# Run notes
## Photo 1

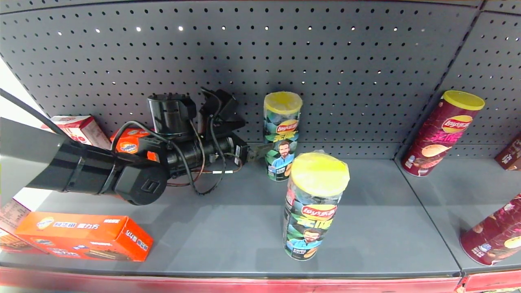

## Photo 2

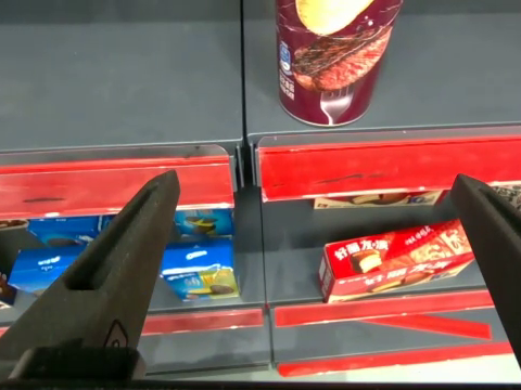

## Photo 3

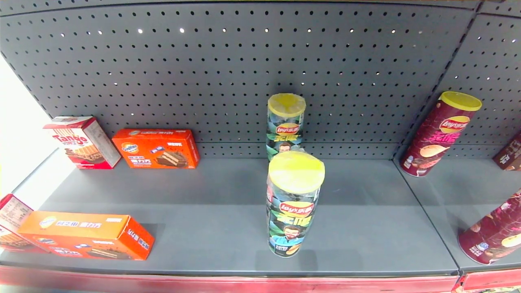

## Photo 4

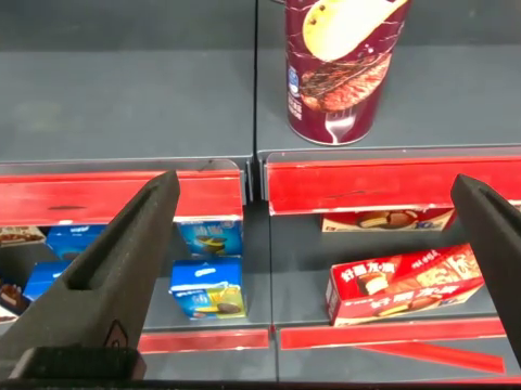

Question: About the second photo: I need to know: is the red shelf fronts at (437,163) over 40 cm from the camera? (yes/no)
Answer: No.

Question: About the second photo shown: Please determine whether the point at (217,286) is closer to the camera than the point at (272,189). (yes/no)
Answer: No.

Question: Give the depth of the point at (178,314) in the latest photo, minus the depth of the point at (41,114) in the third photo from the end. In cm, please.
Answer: 36.0 cm.

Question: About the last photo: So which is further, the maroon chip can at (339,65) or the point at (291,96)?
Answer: The point at (291,96).

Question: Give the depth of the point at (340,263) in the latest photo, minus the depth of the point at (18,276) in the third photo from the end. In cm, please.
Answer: 12.2 cm.

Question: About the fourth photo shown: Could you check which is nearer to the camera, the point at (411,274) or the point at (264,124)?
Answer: The point at (264,124).

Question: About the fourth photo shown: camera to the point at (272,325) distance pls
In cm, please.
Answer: 61.7 cm.

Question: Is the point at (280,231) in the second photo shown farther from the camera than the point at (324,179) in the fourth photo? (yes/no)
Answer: Yes.

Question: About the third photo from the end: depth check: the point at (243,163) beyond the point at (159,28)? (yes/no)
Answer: No.

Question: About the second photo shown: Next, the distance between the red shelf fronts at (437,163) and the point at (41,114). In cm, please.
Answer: 29.6 cm.

